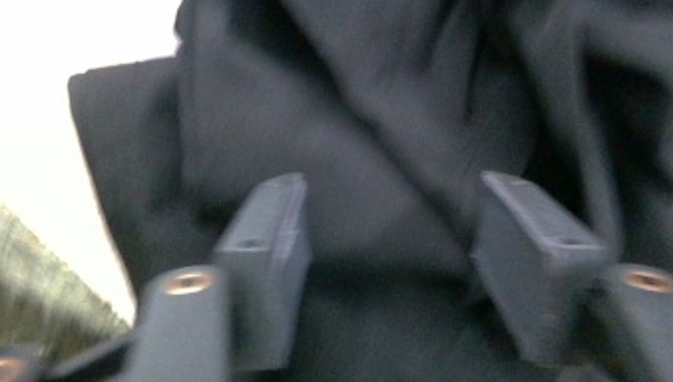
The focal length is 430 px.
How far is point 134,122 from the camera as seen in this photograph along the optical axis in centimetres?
15.2

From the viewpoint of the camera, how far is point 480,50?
170 mm

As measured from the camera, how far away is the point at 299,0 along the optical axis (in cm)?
14.8

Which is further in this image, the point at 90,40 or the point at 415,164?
the point at 90,40

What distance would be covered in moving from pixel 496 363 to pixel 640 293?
9.0cm

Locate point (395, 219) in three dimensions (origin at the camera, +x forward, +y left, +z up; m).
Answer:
(0.132, -0.018, -0.009)

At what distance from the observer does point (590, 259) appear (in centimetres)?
6.6

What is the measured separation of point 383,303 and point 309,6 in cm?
10.3

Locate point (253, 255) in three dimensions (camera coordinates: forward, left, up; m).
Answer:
(0.071, 0.013, -0.010)

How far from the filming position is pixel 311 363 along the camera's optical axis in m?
0.125

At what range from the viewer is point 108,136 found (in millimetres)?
152

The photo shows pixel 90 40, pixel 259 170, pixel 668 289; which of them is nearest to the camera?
pixel 668 289

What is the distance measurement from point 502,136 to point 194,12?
0.118 m

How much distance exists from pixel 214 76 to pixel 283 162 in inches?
1.43

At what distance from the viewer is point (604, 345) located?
0.212 ft

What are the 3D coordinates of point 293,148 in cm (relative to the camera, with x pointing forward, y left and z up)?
(13.0, 1.3, 1.3)

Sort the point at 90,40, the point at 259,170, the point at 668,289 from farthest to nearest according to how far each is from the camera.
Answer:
the point at 90,40 → the point at 259,170 → the point at 668,289

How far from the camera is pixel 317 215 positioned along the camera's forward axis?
0.417 feet

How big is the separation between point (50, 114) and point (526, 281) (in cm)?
18.9

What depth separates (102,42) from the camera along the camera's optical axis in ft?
0.658

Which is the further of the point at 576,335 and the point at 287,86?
the point at 287,86

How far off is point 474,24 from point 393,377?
13.6 centimetres

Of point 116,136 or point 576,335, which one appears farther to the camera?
point 116,136
